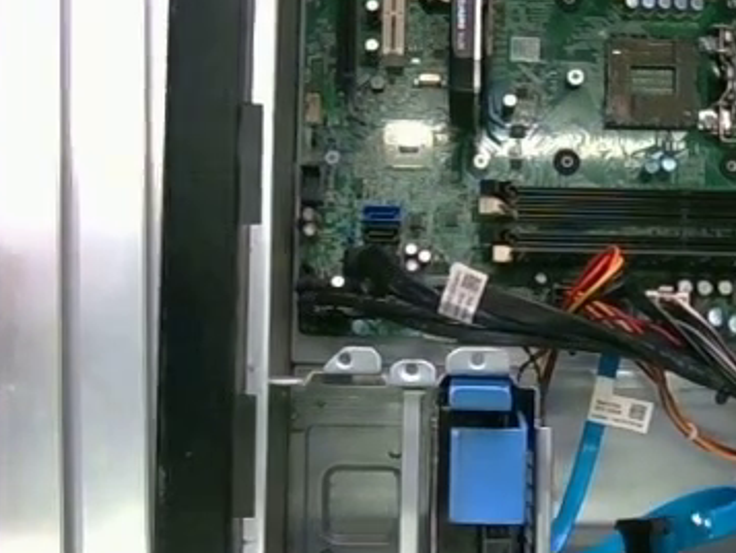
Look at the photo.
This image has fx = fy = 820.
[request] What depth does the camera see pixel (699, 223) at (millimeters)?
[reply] About 348 mm
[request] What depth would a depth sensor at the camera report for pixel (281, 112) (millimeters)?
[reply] About 328 mm
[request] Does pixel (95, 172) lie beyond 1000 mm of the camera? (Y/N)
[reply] N
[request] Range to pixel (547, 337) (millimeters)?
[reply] About 293 mm
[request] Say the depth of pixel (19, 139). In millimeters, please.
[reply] About 413 mm
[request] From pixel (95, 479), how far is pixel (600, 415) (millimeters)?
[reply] About 236 mm
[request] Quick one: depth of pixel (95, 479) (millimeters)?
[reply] About 391 mm
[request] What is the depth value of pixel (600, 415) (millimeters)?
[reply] About 313 mm
